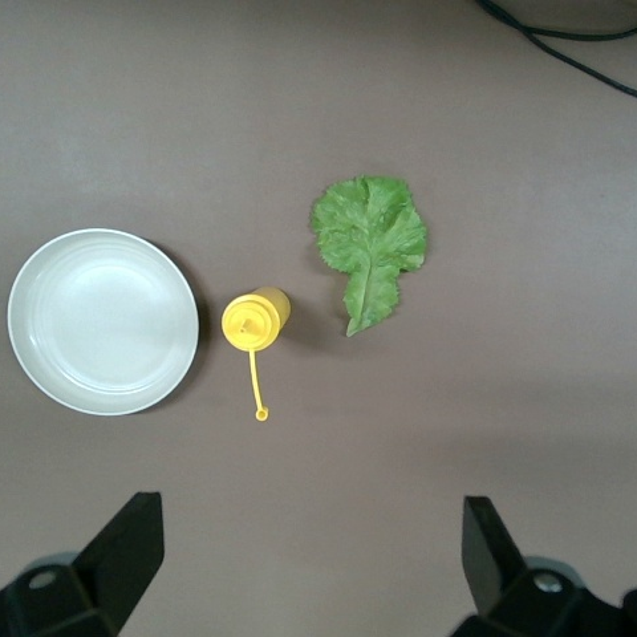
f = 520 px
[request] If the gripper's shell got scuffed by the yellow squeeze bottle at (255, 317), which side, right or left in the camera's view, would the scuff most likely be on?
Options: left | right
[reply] left
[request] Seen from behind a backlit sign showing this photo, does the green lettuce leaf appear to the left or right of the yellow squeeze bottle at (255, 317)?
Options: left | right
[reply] left
